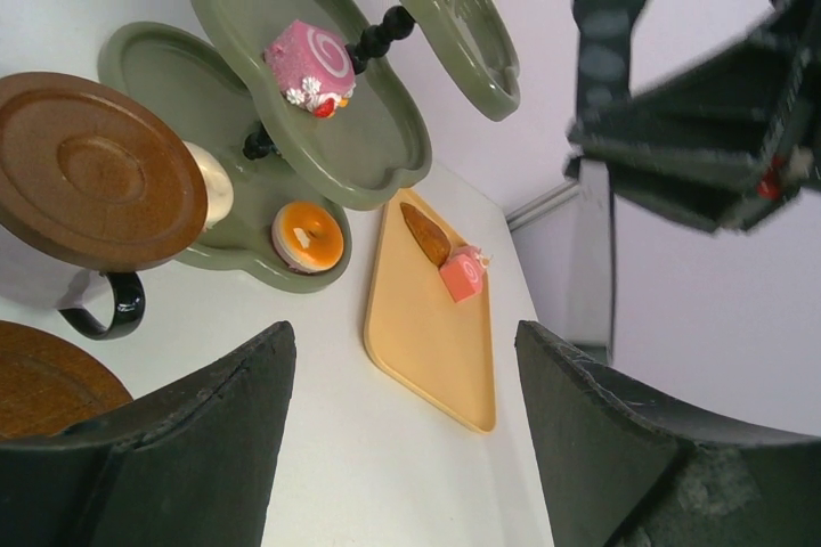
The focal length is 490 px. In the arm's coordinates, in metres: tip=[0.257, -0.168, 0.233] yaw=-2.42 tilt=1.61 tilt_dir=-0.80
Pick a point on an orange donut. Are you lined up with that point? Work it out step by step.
Orange donut: at (306, 230)
Spot straight below the gripper: (85, 501)
Offset right in the picture ≈ 0.071 m
Offset up in the picture ≈ 0.248 m
Picture right, in the arm's axes = (cos(yaw), sin(yaw)) = (cos(-2.42), sin(-2.42)) = (-0.751, -0.661)
Picture up, in the arm's axes = (-sin(yaw), cos(yaw)) = (0.661, -0.751)
Move = offset right × picture right + offset up × picture up = 0.071 × (-0.751, -0.661) + 0.248 × (0.661, -0.751) = (0.111, -0.233) m
Target = tip + move = (0.257, -0.168) + (0.111, -0.233) = (0.368, -0.401) m
Distance to move = √(0.111² + (-0.233)²) = 0.258 m
Lined up (within 0.02 m)? 0.258 ≥ 0.02, so no
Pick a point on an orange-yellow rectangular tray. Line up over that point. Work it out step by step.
Orange-yellow rectangular tray: at (427, 333)
Spot straight below the gripper: (85, 501)
Offset right in the picture ≈ 0.279 m
Offset up in the picture ≈ 0.262 m
Picture right, in the arm's axes = (cos(yaw), sin(yaw)) = (cos(-2.42), sin(-2.42)) = (-0.751, -0.661)
Picture up, in the arm's axes = (-sin(yaw), cos(yaw)) = (0.661, -0.751)
Move = offset right × picture right + offset up × picture up = 0.279 × (-0.751, -0.661) + 0.262 × (0.661, -0.751) = (-0.036, -0.381) m
Target = tip + move = (0.257, -0.168) + (-0.036, -0.381) = (0.221, -0.549) m
Distance to move = √((-0.036)² + (-0.381)²) = 0.383 m
Lined up already (within 0.02 m)? 0.383 ≥ 0.02, so no
